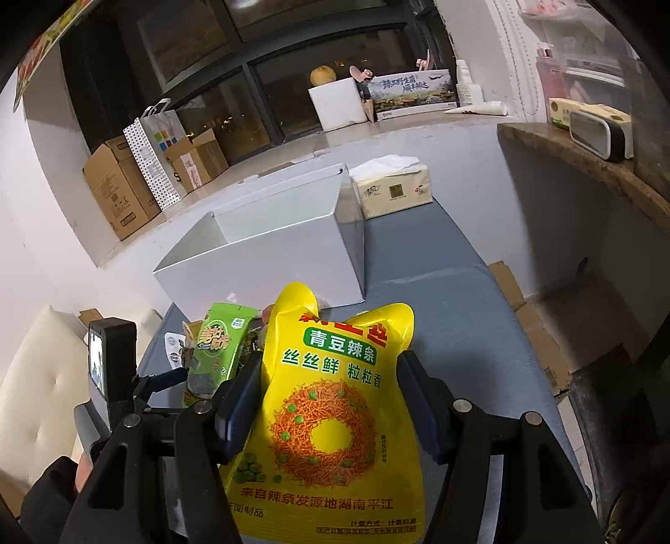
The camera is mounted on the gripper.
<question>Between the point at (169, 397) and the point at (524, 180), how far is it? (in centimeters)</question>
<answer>92.4 centimeters or so.</answer>
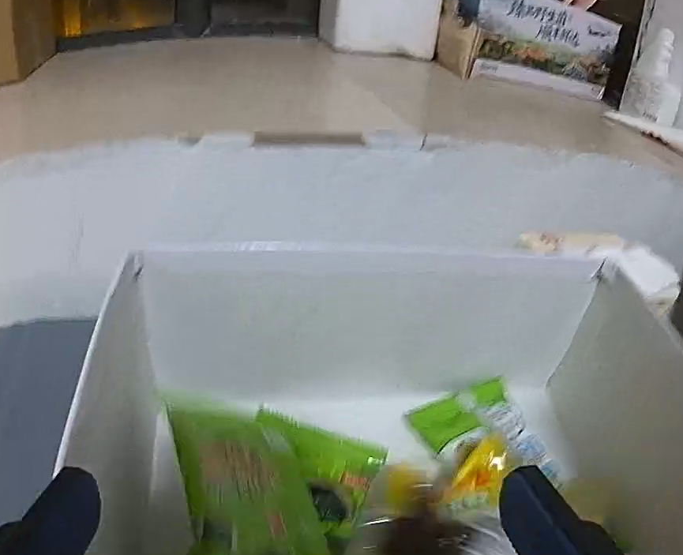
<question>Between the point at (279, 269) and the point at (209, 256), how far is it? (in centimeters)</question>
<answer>3.6 centimeters or so.</answer>
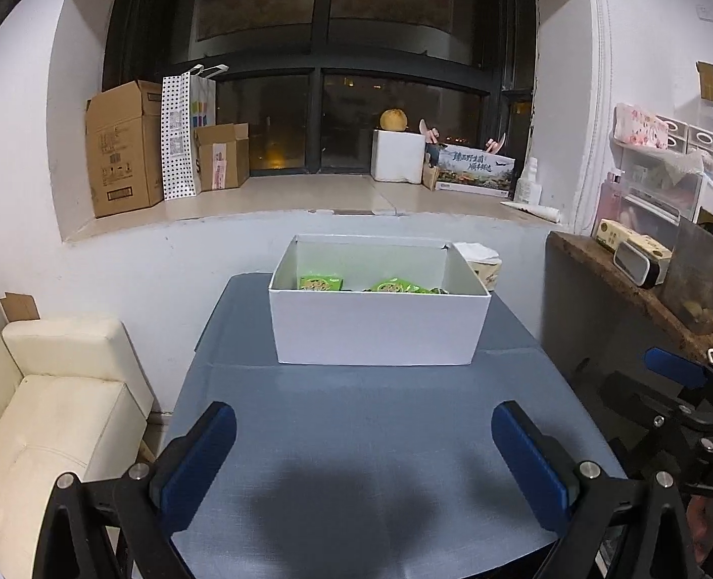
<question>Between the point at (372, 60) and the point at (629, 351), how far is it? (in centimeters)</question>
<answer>159.1 centimeters or so.</answer>
